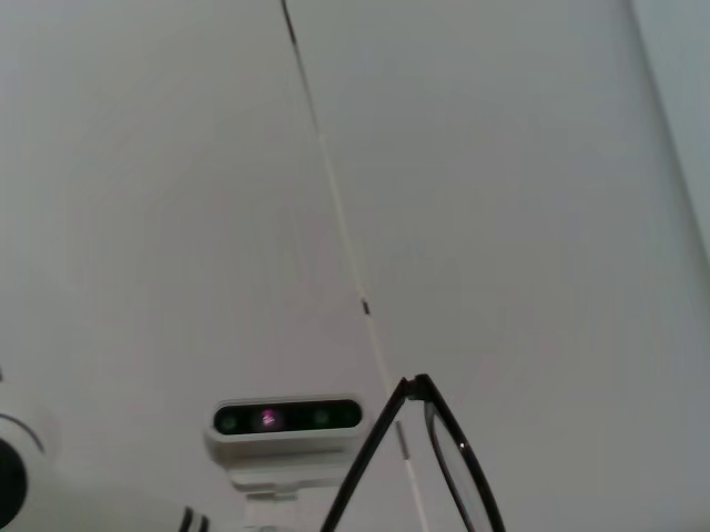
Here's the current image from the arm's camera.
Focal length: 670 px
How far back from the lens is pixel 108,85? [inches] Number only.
27
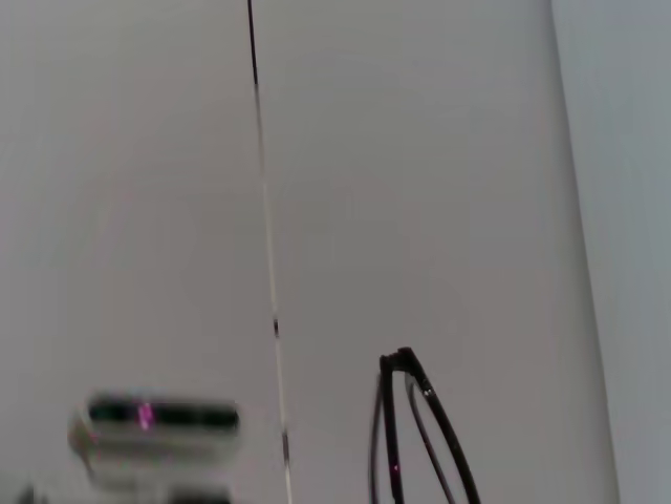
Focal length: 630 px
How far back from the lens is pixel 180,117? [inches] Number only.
23
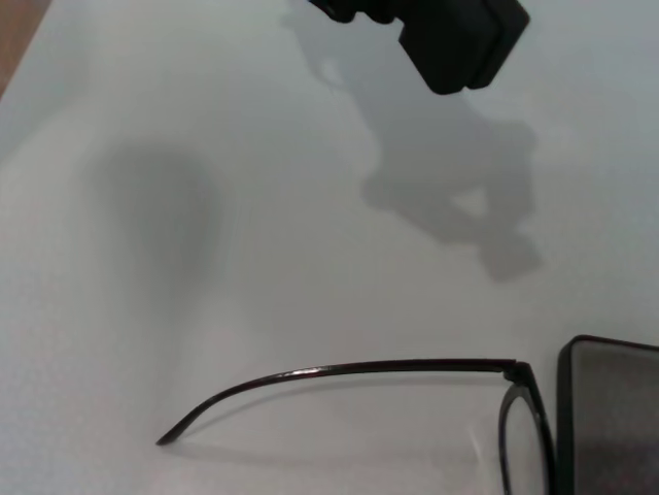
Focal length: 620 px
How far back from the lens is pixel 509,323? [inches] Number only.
12
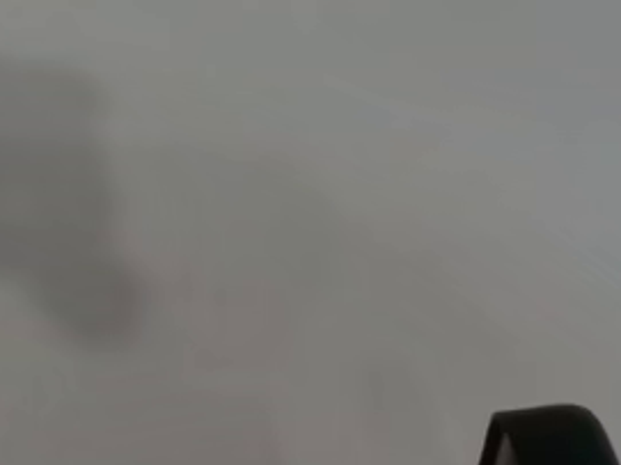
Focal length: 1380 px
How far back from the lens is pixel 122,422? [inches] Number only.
12
